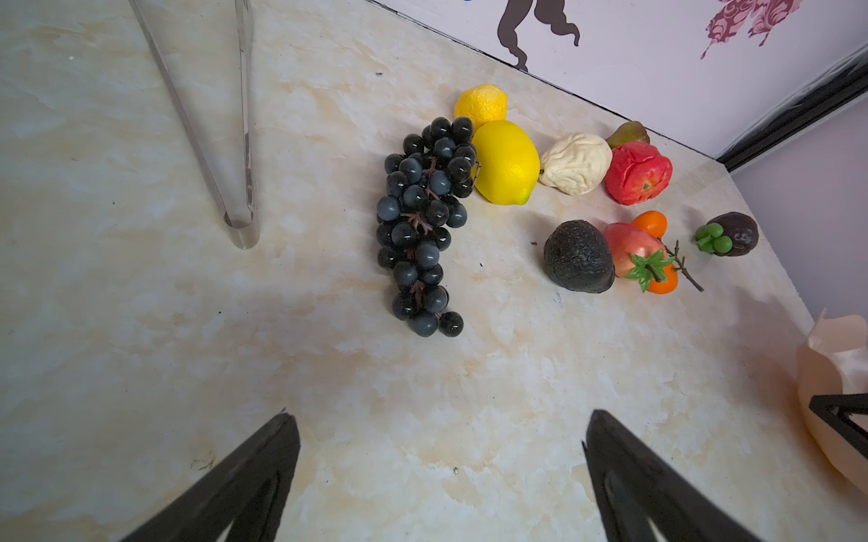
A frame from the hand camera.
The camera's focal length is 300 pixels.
In this picture, the green calyx @ column 649, row 269 is left of the gripper or right?
right

Which way should you move, and how far in each direction, so you point directly at the lemon @ column 507, row 155, in cm? Digits only. Positive means right and up.
[6.4, 4.4]

Should the TCP slide left or right to align with the avocado @ column 577, row 254?
right

From the tips of the fingers, how far forward along the approach axis is the avocado @ column 577, row 254, in cm? Digits only.
17.3

Work out how far the lemon @ column 507, row 155 is from the camera's viewpoint. Report lengths in cm. Digits only.
26.9

Would the hand remain short of the green calyx @ column 649, row 269 following a 30 cm forward move along its axis?
no

